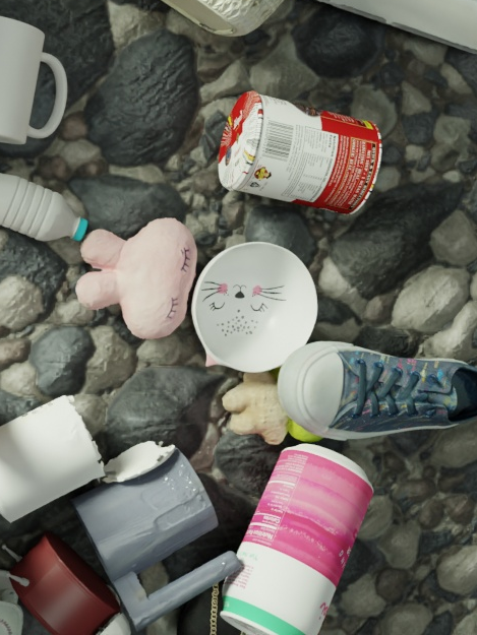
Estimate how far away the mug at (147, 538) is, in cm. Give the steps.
Edge pixels: (104, 483), (166, 614)
Physical size ≈ 12.5 cm
Apparent size = √((166 − 104)² + (614 − 483)²) = 145 px
Focal length ≈ 930 px
Distance = focal length × physical size / apparent size = 930 × 12.5 / 145 = 80.2 cm
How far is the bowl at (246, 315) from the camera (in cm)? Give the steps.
Edge pixels: (254, 241), (254, 373)
Physical size ≈ 11.8 cm
Apparent size = 373 − 241 = 132 px
Distance = focal length × physical size / apparent size = 930 × 11.8 / 132 = 83.1 cm
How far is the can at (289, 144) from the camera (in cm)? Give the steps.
Edge pixels: (222, 135), (378, 174)
Physical size ≈ 14.1 cm
Apparent size = √((378 − 222)² + (174 − 135)²) = 161 px
Distance = focal length × physical size / apparent size = 930 × 14.1 / 161 = 81.4 cm
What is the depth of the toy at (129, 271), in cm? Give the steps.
Edge pixels: (75, 285), (193, 284)
Physical size ≈ 10.3 cm
Apparent size = √((193 − 75)² + (285 − 284)²) = 118 px
Distance = focal length × physical size / apparent size = 930 × 10.3 / 118 = 81.2 cm
